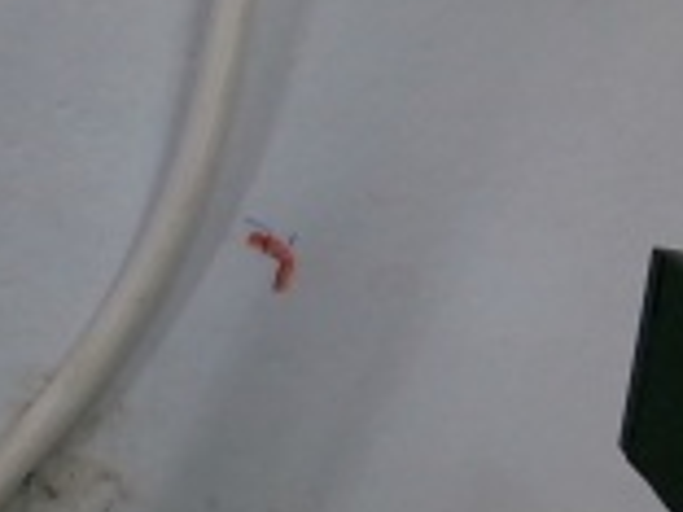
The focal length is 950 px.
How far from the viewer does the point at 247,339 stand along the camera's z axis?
0.16 meters

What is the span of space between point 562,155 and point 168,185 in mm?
71

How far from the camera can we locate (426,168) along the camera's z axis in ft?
0.57

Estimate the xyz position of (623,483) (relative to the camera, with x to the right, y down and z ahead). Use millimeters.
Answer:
(50, 41, 178)

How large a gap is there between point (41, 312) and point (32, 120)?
0.109ft

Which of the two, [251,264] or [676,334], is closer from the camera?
[676,334]

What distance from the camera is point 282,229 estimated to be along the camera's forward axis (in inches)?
6.56

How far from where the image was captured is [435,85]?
17.4cm

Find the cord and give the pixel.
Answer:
(177, 225)

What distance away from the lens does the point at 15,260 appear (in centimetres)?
15.7

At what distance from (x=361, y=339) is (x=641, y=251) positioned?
54 mm

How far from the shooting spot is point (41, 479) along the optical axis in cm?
15.5

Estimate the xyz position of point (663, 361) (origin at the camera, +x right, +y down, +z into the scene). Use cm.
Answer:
(3.5, 1.2, 10.9)

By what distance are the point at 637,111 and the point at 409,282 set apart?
0.173ft

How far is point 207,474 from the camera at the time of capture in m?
0.16

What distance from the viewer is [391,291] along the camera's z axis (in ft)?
0.56

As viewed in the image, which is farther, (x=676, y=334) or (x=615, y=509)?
(x=615, y=509)

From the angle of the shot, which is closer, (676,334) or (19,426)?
(676,334)
